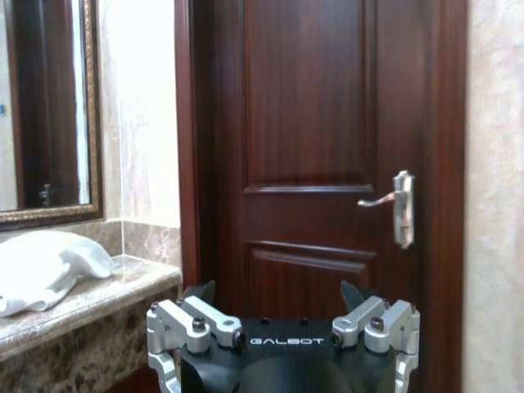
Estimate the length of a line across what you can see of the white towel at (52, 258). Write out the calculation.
Physical span ≈ 18.8 cm
Endpoints: (48, 230), (59, 301)
Span in pixels = √((59 − 48)² + (301 − 230)²) = 72 px
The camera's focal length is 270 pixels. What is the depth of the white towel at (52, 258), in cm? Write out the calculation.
Depth = focal length × physical span / span in pixels = 270 × 18.8 / 72 = 70.5 cm
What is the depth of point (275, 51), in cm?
84.6
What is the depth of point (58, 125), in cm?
162.7
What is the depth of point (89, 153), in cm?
101.7
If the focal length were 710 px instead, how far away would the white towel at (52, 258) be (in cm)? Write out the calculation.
Depth = focal length × physical span / span in pixels = 710 × 18.8 / 72 = 185.4 cm
